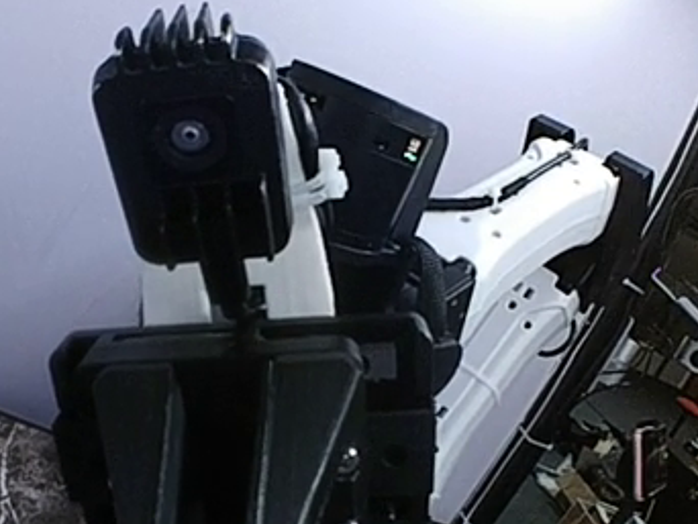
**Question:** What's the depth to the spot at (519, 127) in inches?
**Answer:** 26.5 inches

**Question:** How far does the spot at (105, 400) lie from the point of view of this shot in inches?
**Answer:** 6.0 inches

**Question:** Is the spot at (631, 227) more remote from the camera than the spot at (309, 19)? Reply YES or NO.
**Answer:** NO

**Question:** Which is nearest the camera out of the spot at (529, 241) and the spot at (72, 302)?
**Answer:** the spot at (529, 241)

